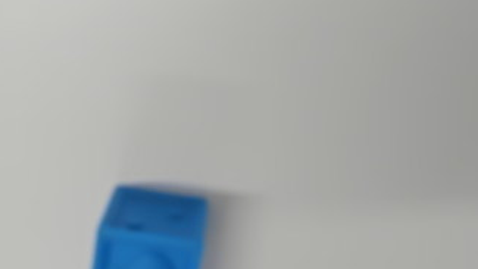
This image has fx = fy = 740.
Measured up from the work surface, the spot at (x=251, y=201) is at zero millimetres.
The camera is three hundred eighty-seven millimetres above the work surface.
